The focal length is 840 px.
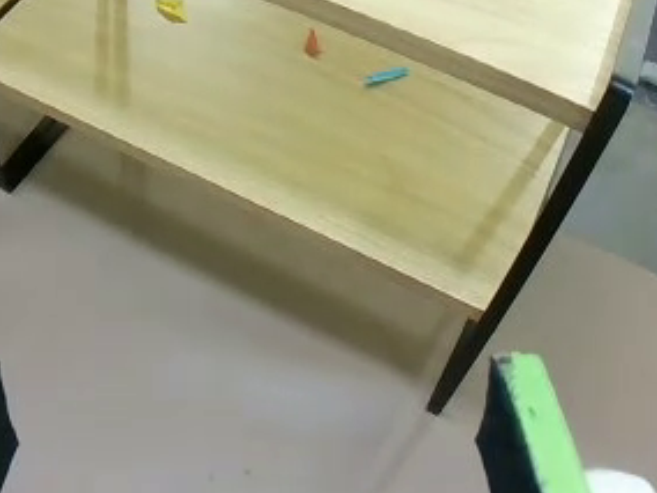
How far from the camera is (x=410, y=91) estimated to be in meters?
0.535

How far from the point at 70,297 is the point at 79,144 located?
14.4 cm

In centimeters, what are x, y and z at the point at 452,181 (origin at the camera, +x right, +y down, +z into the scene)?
(7.4, -3.7, 49.4)

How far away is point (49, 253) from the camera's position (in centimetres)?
64.6

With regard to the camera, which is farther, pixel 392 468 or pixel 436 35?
pixel 392 468

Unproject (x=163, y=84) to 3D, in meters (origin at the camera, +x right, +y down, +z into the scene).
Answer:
(-0.104, -0.103, 0.523)

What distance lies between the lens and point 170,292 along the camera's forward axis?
639mm

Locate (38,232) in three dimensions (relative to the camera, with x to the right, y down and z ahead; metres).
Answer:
(-0.232, -0.009, 0.650)

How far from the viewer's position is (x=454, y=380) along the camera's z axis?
0.543m

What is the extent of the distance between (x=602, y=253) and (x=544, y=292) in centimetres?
6.7

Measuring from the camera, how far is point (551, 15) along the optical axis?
0.338 metres

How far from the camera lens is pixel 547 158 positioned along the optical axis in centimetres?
51.2

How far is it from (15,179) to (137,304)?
0.148 meters

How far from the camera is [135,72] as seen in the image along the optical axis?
52.6cm

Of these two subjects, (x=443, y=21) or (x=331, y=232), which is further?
(x=331, y=232)

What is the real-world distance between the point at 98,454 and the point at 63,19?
12.13 inches

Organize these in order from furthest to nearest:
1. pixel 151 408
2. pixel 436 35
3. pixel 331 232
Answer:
pixel 151 408
pixel 331 232
pixel 436 35

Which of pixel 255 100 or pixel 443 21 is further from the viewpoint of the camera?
pixel 255 100

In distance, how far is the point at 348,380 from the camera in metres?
0.597

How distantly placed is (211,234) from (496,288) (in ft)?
0.895

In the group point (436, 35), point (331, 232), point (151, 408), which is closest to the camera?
point (436, 35)

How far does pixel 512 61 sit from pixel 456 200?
0.173 meters

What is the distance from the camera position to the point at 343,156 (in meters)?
0.501
